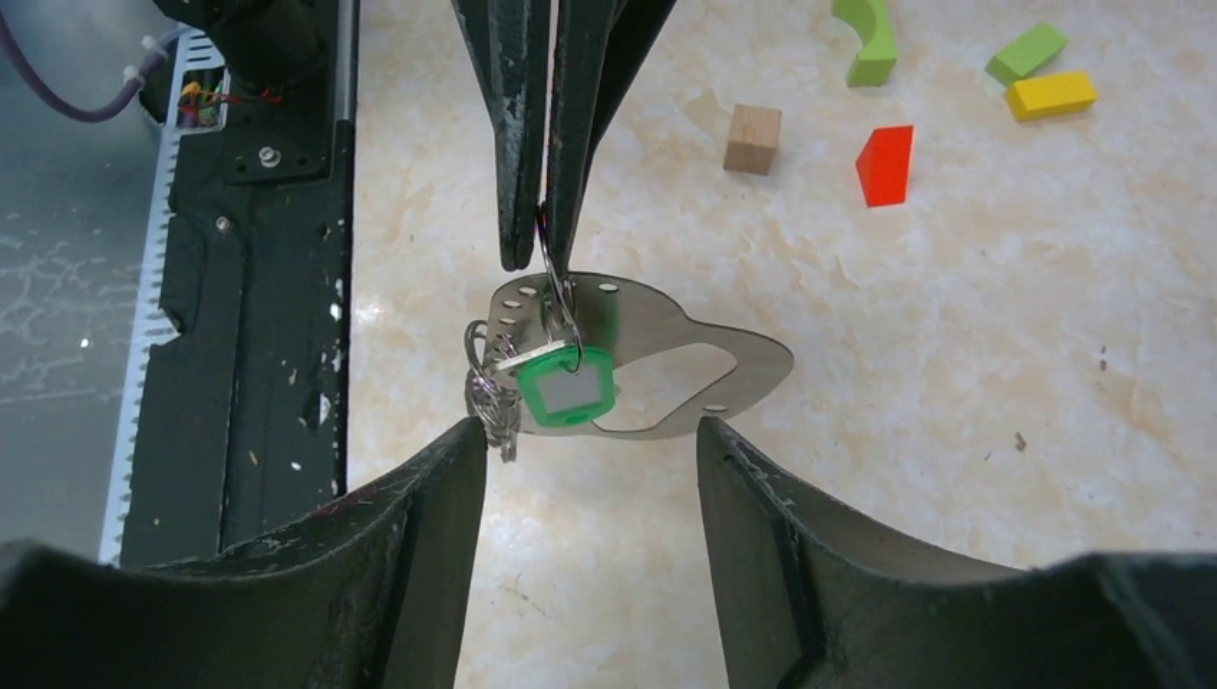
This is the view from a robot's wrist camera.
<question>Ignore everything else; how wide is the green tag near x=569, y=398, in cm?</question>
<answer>2.0 centimetres</answer>
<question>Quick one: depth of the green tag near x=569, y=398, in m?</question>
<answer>0.139 metres</answer>
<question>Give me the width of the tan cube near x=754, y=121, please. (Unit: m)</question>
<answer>0.031 metres</answer>
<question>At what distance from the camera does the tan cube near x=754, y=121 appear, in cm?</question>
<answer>38.8 centimetres</answer>
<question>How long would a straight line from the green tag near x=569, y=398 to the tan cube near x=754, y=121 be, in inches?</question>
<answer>12.2 inches</answer>
